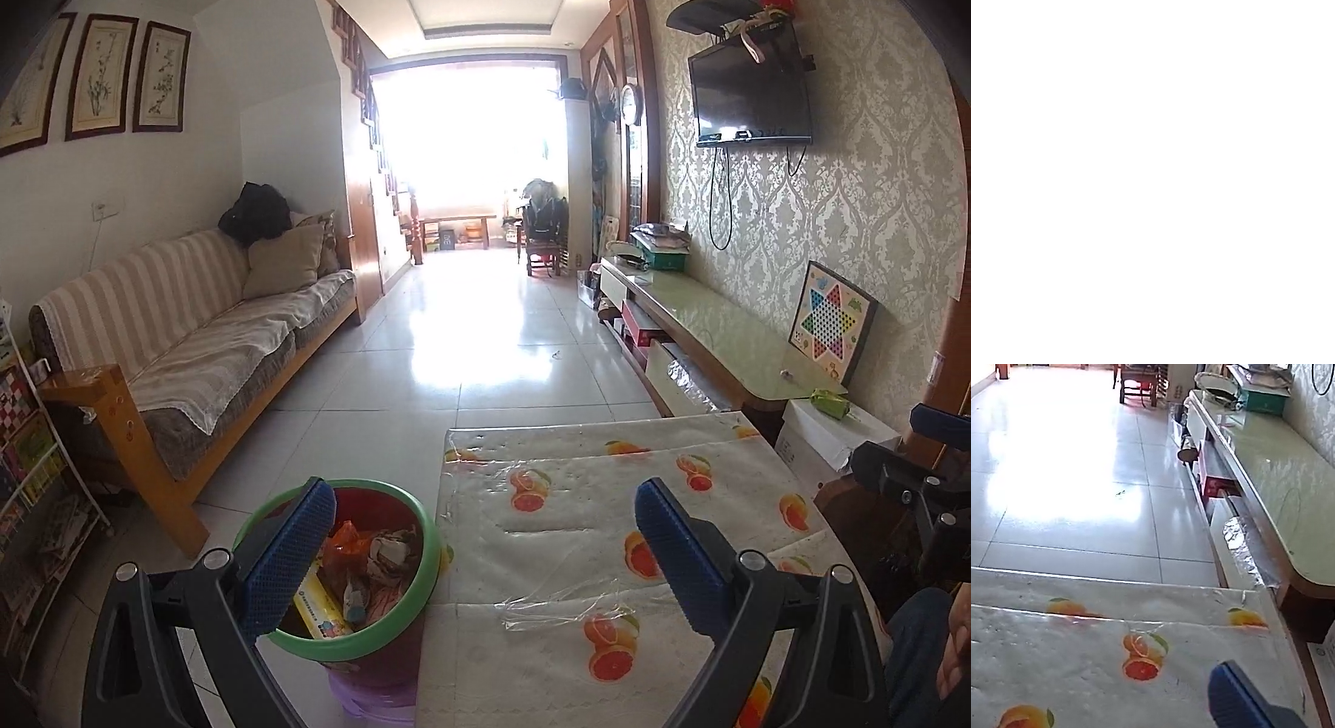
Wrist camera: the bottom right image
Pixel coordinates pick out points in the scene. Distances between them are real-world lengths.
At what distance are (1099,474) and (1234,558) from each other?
110.8 centimetres

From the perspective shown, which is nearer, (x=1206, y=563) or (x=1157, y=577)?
(x=1157, y=577)

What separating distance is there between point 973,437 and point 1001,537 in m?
1.15

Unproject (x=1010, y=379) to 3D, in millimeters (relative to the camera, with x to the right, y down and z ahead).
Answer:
(-1339, -1676, 3733)

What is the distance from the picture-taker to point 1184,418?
2376 mm

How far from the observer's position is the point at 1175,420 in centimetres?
247.9

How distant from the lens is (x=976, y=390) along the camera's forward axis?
313.5 centimetres

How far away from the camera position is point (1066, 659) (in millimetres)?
454

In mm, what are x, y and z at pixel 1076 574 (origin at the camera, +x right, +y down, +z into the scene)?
(-243, 90, 1311)

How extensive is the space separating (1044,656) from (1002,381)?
3796mm

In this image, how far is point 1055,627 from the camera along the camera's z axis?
1.618ft

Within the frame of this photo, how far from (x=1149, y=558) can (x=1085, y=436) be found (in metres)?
1.29

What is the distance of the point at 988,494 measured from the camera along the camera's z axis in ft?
5.53

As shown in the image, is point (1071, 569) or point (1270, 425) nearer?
point (1071, 569)

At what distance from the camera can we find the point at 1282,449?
4.631 ft

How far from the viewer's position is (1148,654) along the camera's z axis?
1.582 feet

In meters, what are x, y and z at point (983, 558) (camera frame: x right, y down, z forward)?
(-0.560, 0.043, 1.298)

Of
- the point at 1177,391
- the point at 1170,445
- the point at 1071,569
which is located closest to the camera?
the point at 1071,569

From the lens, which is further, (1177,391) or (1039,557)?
(1177,391)

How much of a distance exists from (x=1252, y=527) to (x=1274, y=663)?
27.61 inches

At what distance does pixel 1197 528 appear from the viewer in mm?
1697

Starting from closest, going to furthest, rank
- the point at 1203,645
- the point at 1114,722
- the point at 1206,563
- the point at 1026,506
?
the point at 1114,722
the point at 1203,645
the point at 1206,563
the point at 1026,506

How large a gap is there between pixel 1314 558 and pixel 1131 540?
33.01 inches
